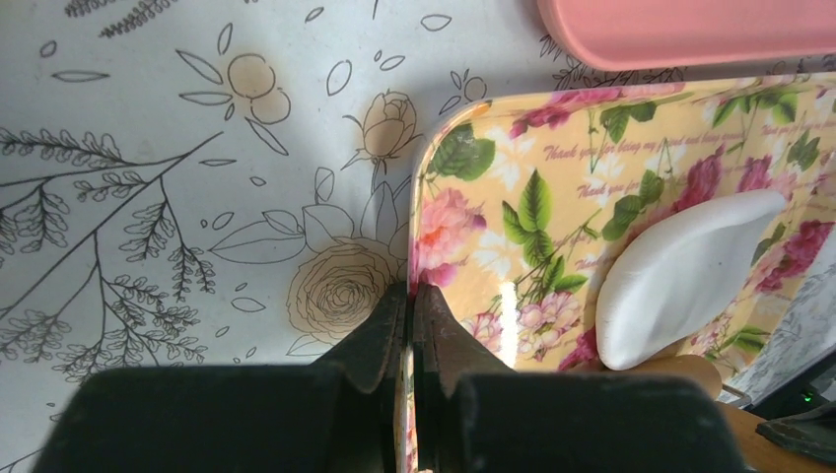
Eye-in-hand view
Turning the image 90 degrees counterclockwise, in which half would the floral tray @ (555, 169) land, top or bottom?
top
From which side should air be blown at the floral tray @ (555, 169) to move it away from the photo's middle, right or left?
left
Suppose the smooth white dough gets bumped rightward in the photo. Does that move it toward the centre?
no
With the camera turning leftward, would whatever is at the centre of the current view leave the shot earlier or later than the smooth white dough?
later
